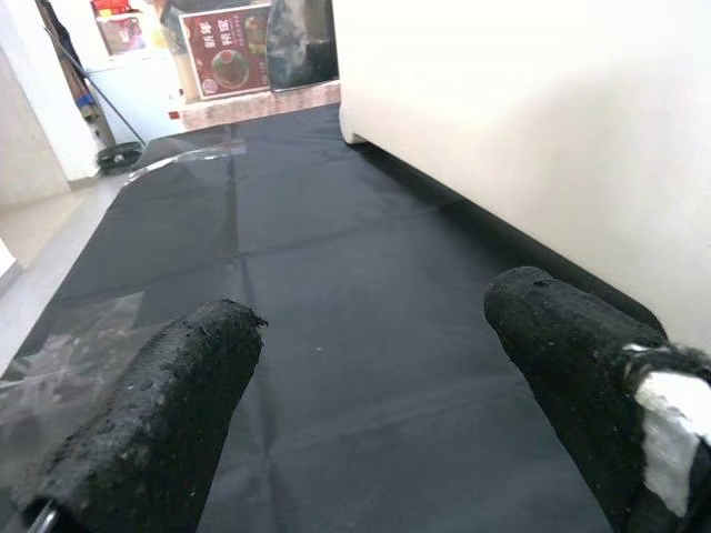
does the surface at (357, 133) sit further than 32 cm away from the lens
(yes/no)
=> yes
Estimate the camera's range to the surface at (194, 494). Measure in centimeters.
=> 6.9
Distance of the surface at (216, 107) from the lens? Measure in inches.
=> 43.2
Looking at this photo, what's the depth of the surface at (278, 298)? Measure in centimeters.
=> 29.2
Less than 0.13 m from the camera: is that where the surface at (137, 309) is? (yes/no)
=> no
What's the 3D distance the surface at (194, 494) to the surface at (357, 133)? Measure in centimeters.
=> 51.1
